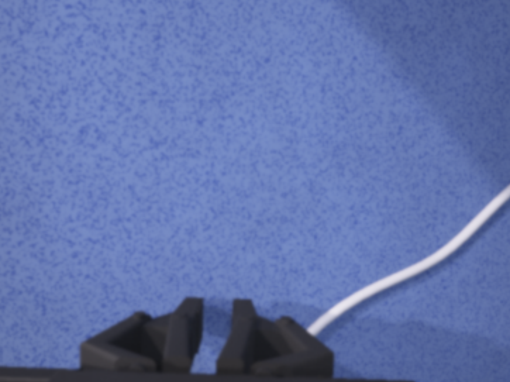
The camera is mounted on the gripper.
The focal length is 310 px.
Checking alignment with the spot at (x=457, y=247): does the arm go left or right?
right
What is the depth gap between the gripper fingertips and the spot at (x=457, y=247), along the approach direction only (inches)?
approximately 1.5 in
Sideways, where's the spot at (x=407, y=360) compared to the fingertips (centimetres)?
right 11.3 cm
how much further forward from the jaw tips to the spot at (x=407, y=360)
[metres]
approximately 0.043 m
